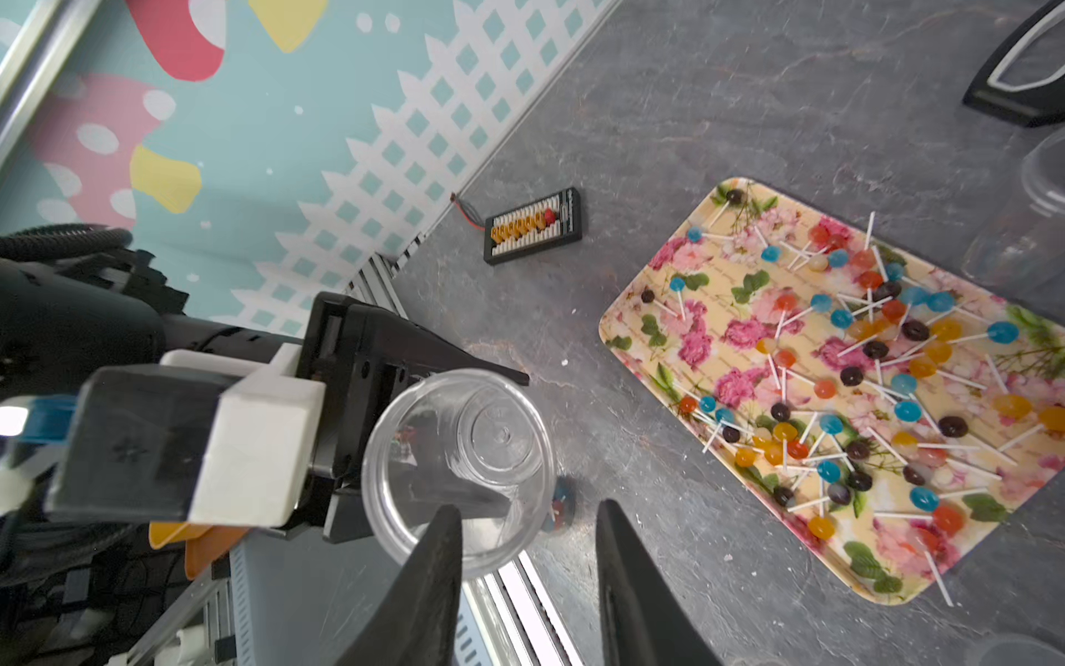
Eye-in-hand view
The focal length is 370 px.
Prompt: Should someone behind the camera, looking the same way, grab the flowered tray at column 696, row 354 with their left or right hand if they want to reach across their body?
Response: Left

Prompt: Facing the same way as the lens, would the flowered tray at column 696, row 354 be off to your right or left?
Response: Right

